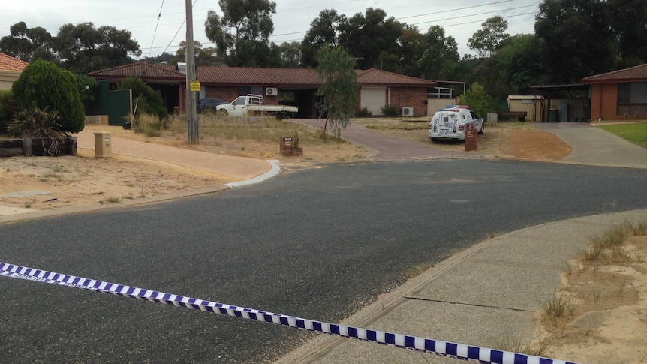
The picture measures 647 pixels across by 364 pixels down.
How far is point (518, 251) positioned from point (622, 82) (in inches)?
1443

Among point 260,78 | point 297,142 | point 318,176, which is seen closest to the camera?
point 318,176

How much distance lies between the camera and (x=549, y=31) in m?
54.2

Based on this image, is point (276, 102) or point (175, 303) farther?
point (276, 102)

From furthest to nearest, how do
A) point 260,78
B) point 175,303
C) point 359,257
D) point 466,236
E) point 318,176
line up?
1. point 260,78
2. point 318,176
3. point 466,236
4. point 359,257
5. point 175,303

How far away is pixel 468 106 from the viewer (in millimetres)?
35281

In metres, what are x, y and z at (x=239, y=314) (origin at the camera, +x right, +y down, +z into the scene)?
(-0.56, 0.89, 4.21)

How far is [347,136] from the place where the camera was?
3322 centimetres

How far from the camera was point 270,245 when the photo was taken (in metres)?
8.35

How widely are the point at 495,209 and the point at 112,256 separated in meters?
7.37

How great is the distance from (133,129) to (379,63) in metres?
51.0

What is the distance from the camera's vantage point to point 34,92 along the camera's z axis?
17.5m

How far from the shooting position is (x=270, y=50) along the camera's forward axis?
226 ft

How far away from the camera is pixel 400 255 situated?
26.5 feet

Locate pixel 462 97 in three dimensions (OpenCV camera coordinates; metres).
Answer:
(7.94, -4.79, 35.84)

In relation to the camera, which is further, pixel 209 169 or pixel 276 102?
pixel 276 102

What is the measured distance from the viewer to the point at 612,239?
819cm

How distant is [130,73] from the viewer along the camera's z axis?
4162 cm

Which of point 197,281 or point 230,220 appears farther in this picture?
point 230,220

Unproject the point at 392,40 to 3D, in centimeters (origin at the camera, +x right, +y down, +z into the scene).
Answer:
(841, -1718, 7612)

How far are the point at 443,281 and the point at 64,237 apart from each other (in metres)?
5.18

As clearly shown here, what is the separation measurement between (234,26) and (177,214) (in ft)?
198

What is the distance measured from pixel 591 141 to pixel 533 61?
33544 millimetres
